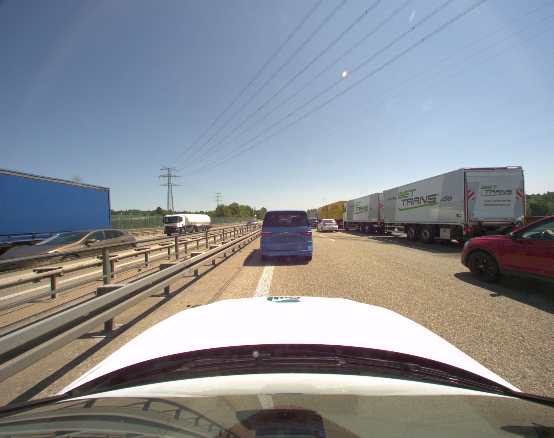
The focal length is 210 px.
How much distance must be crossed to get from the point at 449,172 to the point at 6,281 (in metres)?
14.7

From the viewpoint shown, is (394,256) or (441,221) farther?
(441,221)

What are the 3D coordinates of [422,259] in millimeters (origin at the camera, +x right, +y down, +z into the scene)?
(5126, 1481, 7500)

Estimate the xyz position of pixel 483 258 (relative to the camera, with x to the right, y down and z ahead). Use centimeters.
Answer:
(474, 94, 485)

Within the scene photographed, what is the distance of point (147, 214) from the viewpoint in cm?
3648

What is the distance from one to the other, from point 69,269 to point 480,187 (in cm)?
1437

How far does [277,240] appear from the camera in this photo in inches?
279

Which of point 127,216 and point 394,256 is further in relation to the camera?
point 127,216

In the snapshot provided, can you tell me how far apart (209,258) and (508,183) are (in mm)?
12805

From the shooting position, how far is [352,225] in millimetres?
24599

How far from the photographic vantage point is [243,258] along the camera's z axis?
25.6 ft

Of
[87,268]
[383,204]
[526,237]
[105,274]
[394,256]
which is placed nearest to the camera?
[526,237]

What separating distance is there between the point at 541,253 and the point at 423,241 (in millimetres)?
8956

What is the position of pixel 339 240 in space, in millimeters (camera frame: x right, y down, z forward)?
(3957, 1532, 13997)

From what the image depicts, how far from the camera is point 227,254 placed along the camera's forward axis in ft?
27.1

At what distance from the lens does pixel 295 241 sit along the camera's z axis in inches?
279

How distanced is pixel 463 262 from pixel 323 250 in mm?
5278

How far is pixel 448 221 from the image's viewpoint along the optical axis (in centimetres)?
996

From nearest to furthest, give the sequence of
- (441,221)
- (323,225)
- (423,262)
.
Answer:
(423,262), (441,221), (323,225)

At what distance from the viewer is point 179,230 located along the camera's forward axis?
31374mm

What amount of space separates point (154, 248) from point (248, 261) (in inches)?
125

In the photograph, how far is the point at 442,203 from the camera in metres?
10.4

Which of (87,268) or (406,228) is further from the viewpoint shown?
(406,228)
